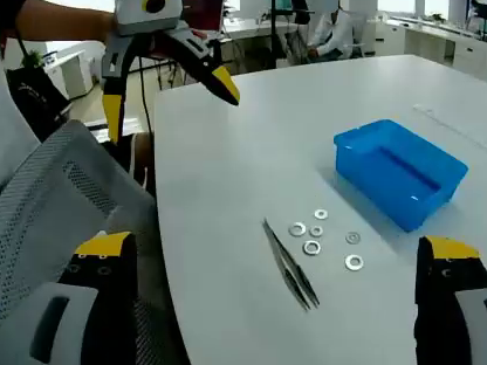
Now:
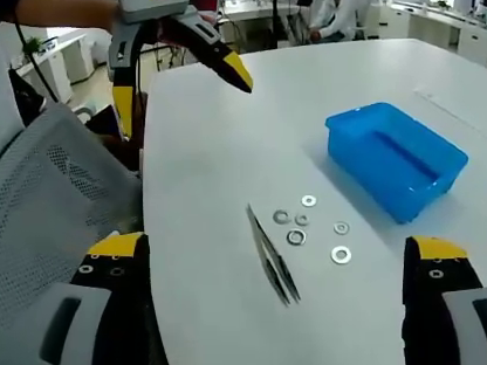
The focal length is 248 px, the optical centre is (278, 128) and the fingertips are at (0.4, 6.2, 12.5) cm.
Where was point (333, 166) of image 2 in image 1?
[341, 181]
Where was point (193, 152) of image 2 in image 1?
[205, 170]
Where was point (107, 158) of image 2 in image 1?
[120, 175]
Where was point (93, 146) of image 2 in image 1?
[106, 163]
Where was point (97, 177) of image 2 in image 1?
[112, 193]
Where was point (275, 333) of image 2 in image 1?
[296, 338]
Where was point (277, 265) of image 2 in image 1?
[296, 274]
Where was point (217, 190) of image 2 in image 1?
[231, 206]
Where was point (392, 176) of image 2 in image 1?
[397, 188]
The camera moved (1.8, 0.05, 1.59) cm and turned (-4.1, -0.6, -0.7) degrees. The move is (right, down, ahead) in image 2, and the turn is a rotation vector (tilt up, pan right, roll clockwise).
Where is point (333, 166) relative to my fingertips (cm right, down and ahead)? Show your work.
In image 1: (341, 181)
Lens distortion: small
With the camera's turn undone = (341, 181) rotated by (4.1, 0.6, 0.7) degrees = (342, 164)
Parallax in x = 342 - 333 = 9 px, too small to triangulate
Estimated depth ≈ 32.4 cm
Right of the camera = (x - centre x) * depth / focal length = (333 - 278) * 32.4 / 248 = 7.2 cm
Down from the camera = (y - centre y) * depth / focal length = (166 - 128) * 32.4 / 248 = 5.0 cm
Offset = (right, down, depth) - fingertips = (7.2, 5.0, 32.4) - (0.4, 6.2, 12.5) = (6.8, -1.2, 19.9) cm
Between the fingers? no
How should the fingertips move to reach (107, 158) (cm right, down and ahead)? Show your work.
In image 1: (120, 175)
Lens distortion: too large to triangulate
Estimated depth ≈ 25.7 cm
Right of the camera ≈ -21.6 cm
Down from the camera ≈ 3.8 cm
Offset = (right, down, depth) - fingertips = (-21.6, 3.8, 25.7) - (0.4, 6.2, 12.5) = (-22.0, -2.4, 13.2) cm
Between the fingers? no
